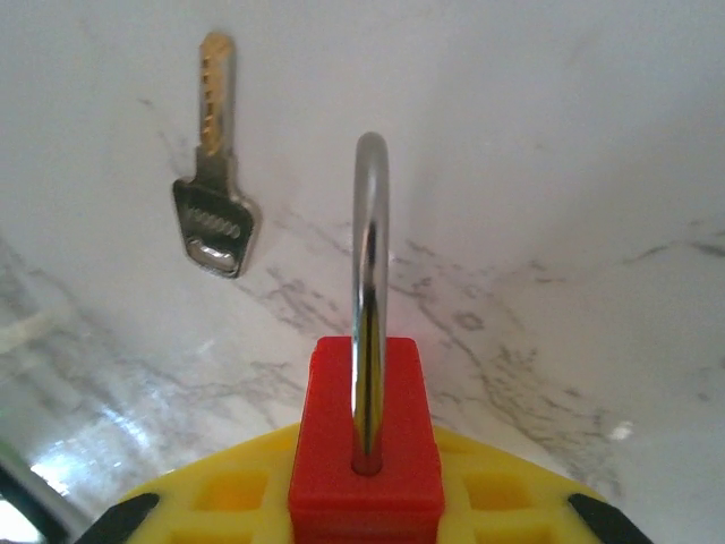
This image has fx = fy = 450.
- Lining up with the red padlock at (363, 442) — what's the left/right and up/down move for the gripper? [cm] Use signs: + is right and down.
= +0.0, -2.5
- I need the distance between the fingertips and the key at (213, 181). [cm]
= 6.6
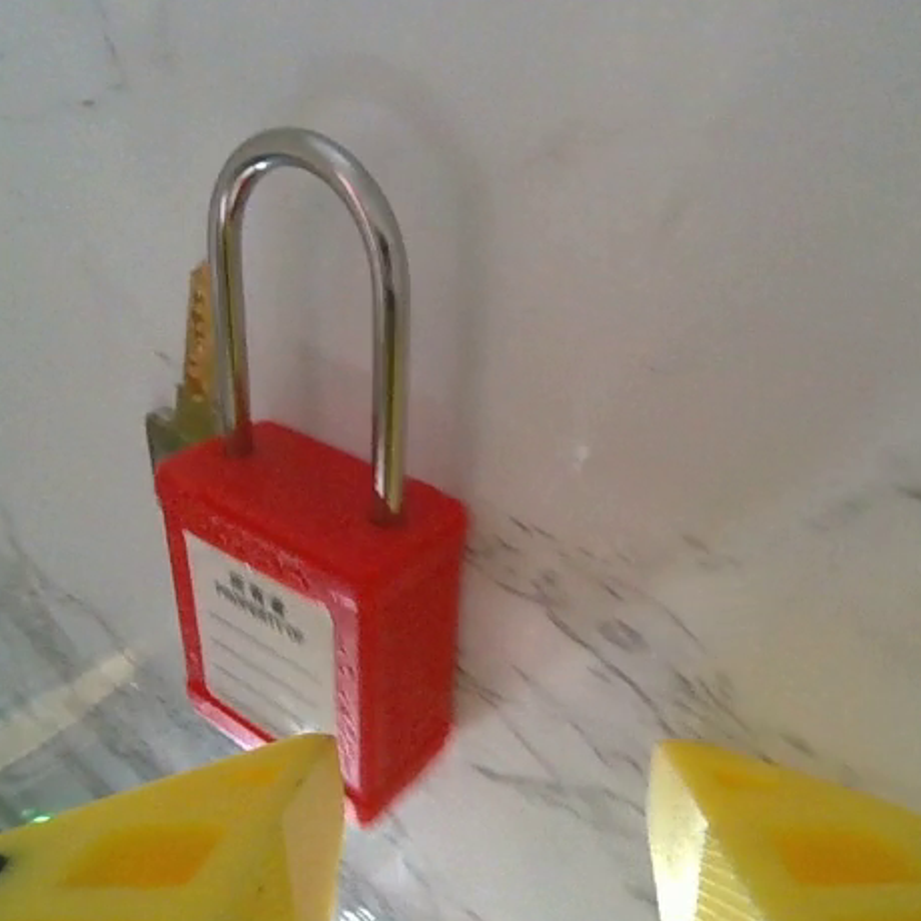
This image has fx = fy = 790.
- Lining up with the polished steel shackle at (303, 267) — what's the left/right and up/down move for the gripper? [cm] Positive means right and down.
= -2.5, -5.3
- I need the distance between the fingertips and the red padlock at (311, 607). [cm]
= 3.0
